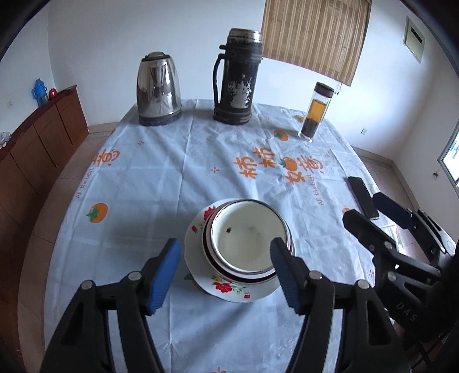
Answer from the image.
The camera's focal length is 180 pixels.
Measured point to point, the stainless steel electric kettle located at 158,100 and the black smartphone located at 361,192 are 69.8 cm apart.
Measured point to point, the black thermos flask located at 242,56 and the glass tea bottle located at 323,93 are 26.7 cm apart.
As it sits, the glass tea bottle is 20.9 cm tall.
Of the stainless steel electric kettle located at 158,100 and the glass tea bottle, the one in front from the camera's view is the glass tea bottle.
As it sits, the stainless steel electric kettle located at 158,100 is 22.4 cm tall.
